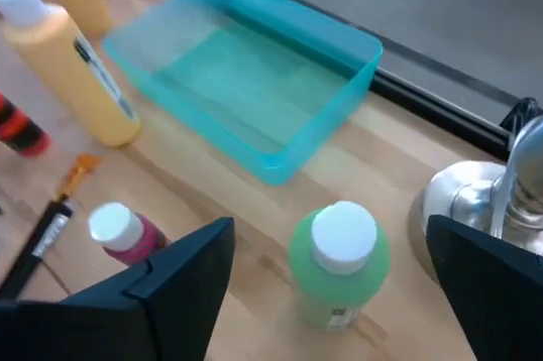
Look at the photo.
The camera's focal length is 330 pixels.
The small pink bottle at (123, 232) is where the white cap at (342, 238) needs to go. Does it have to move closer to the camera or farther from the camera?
Farther.

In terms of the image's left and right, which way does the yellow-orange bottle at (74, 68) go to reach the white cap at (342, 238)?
Right.

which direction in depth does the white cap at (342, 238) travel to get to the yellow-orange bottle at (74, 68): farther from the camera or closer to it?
Farther.

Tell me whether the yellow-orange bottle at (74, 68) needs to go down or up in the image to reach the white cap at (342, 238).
Down.

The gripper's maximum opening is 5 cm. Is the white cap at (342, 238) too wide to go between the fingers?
Nope.

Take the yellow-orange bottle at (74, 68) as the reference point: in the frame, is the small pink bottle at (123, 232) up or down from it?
Down.

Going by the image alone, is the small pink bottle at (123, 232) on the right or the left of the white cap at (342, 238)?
Left.

